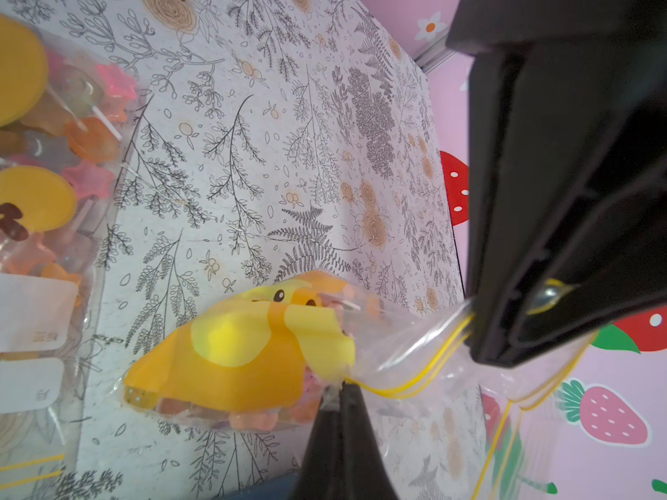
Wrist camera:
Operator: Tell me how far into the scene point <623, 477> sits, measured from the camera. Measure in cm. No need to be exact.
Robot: Point <623, 477> sits about 36 cm away.
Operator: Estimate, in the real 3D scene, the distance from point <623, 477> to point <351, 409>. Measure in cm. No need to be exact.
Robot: Close to 52 cm.
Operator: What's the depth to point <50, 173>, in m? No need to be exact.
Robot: Roughly 0.14 m from the viewpoint.
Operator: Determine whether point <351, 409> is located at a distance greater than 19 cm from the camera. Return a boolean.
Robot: False
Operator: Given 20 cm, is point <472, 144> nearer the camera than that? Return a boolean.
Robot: True
